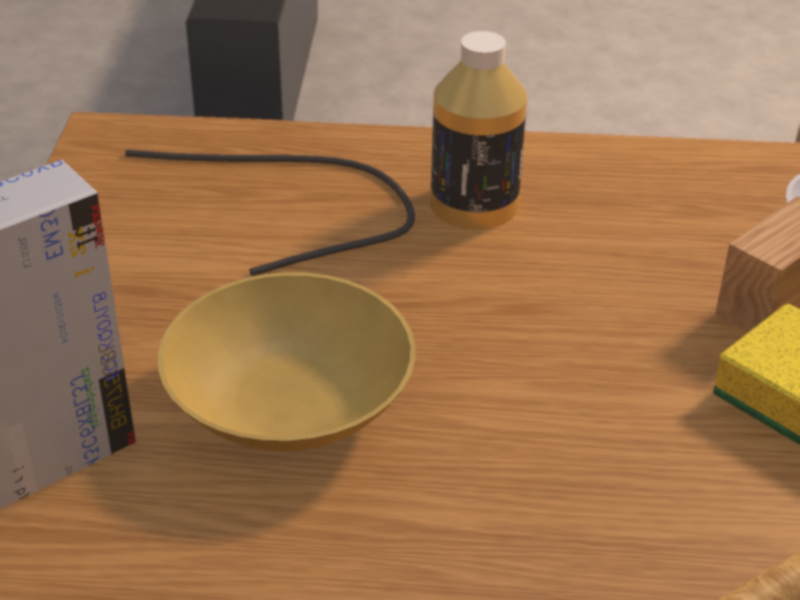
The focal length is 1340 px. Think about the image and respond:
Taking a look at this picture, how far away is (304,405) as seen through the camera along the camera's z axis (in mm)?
811

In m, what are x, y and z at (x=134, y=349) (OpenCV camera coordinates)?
(-0.169, 0.032, 0.856)

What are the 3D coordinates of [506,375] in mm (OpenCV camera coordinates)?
(67, 47, 841)

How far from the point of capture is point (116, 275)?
916 millimetres

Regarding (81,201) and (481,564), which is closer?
(81,201)

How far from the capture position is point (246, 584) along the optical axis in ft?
2.325

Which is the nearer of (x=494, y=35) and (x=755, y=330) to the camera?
(x=755, y=330)

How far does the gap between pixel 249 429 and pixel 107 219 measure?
251 mm

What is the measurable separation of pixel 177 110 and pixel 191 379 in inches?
68.90

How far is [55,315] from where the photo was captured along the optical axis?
0.702 metres

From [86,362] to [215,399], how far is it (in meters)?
0.101

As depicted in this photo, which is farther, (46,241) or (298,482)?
(298,482)

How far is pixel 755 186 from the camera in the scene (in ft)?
3.317

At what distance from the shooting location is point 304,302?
2.799ft

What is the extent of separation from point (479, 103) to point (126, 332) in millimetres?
279

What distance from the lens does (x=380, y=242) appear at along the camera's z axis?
3.106 feet

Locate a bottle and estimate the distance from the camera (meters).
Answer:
[478,137], 0.915 meters

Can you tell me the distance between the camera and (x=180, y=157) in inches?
40.39
